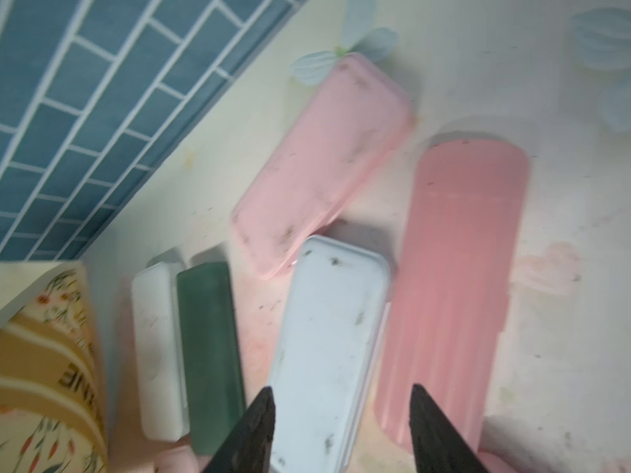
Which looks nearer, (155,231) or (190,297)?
(190,297)

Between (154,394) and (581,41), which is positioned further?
(154,394)

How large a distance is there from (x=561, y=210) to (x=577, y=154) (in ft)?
0.12

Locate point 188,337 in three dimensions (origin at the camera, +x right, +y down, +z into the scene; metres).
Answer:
(-0.148, 0.113, 0.323)

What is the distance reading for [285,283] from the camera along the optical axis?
0.29 m

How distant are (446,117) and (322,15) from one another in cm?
18.4

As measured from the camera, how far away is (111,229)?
515 mm

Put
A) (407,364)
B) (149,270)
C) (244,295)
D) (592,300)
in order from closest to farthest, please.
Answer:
(592,300)
(407,364)
(244,295)
(149,270)

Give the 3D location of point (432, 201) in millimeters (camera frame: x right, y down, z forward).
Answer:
(91, -25, 199)

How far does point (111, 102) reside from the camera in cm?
37.7

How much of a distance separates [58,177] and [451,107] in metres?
0.57

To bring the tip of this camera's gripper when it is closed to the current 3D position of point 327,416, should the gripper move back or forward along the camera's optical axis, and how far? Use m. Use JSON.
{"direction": "forward", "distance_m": 0.119}

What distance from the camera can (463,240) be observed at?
0.19 m

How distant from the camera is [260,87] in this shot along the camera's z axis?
335mm

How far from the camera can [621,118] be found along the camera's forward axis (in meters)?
0.16

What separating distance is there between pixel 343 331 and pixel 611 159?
21.1cm

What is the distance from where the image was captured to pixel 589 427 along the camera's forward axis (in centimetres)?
15.0

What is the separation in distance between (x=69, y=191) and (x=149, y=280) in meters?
0.25

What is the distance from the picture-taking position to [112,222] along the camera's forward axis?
51.5 centimetres

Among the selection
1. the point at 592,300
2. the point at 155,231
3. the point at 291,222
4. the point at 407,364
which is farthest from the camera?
the point at 155,231

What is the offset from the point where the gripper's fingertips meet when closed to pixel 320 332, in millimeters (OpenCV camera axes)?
(-3, 23, 129)

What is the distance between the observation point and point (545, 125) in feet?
0.58

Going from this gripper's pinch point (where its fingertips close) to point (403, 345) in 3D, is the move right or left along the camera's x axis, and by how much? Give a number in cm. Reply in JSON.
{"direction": "right", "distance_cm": 6.4}

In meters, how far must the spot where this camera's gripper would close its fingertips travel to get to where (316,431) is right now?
0.16

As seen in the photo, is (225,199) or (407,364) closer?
(407,364)

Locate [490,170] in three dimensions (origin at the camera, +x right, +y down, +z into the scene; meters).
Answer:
(0.127, -0.044, 0.184)

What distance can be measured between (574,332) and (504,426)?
77 millimetres
